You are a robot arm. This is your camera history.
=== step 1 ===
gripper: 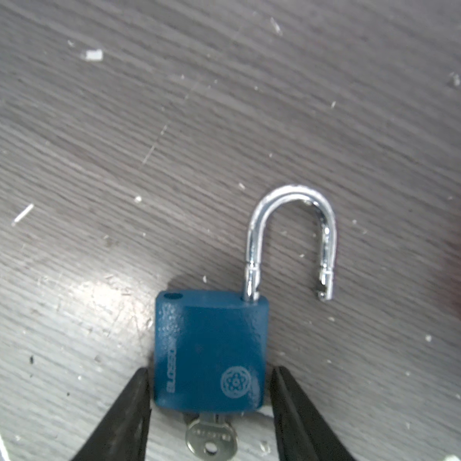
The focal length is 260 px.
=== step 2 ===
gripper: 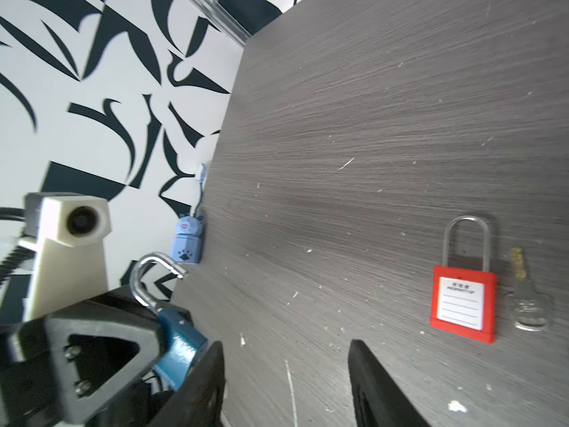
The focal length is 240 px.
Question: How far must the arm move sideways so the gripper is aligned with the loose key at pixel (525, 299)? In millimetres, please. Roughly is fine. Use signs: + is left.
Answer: -168

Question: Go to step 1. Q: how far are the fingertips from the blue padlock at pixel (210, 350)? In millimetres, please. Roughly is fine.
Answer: 20

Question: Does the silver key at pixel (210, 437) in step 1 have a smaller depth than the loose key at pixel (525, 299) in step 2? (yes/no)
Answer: yes

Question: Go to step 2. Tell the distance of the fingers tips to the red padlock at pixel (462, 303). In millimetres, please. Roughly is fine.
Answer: 155

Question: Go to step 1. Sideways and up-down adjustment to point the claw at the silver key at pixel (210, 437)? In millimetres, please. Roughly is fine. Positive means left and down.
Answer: [-1, +16]

